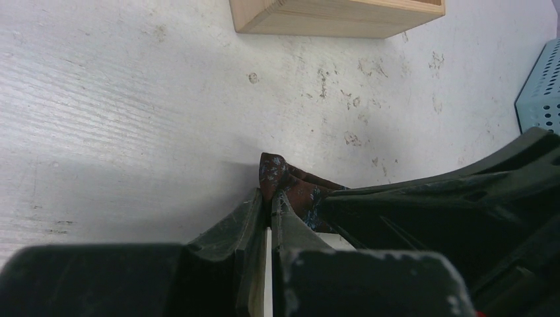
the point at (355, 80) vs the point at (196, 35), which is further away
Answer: The point at (355, 80)
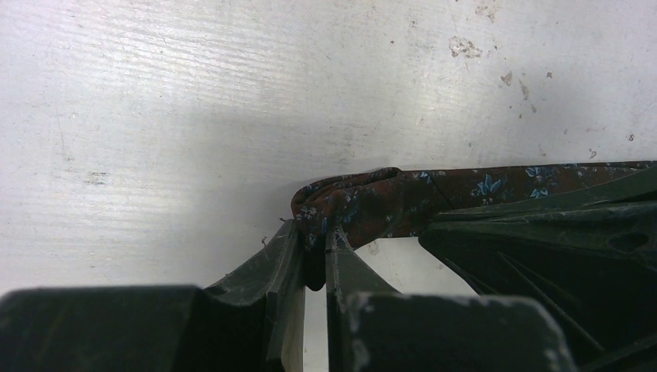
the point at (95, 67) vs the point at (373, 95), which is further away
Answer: The point at (373, 95)
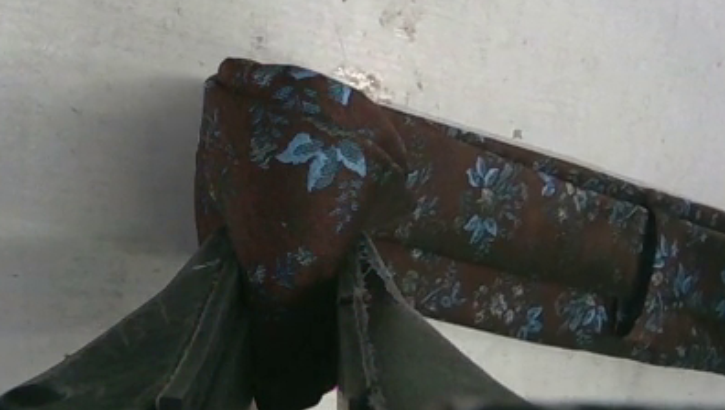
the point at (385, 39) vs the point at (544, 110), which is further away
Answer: The point at (544, 110)
